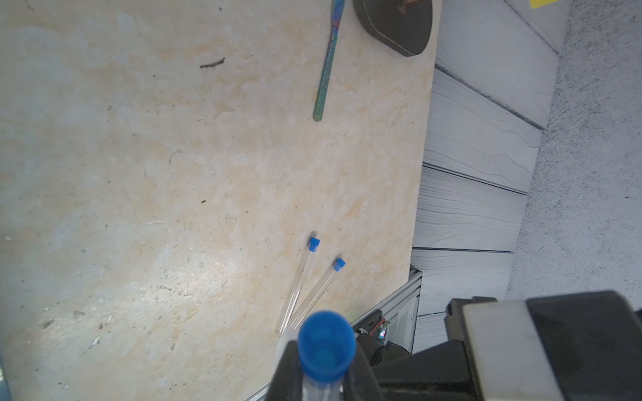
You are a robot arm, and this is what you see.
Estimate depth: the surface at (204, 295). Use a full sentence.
From the lens, the surface at (204, 295) is about 31.4 centimetres away.

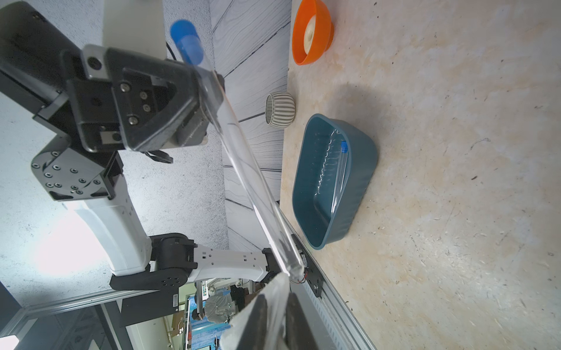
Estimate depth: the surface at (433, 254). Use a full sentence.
From the lens, the surface at (433, 254) is about 25.0 centimetres away.

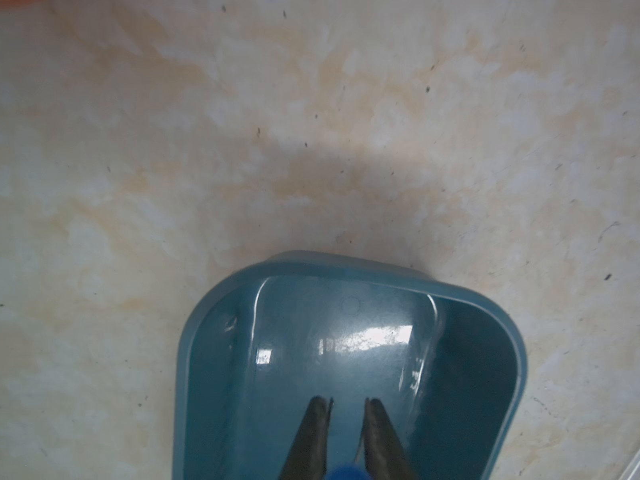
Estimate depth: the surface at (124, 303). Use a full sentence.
From the lens, the surface at (124, 303) is about 17.0 centimetres away.

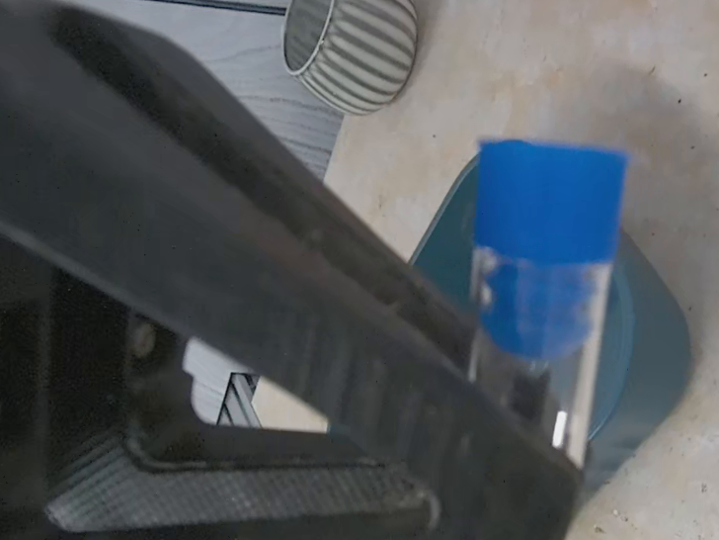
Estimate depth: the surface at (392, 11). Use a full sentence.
From the lens, the surface at (392, 11) is about 51.7 centimetres away.

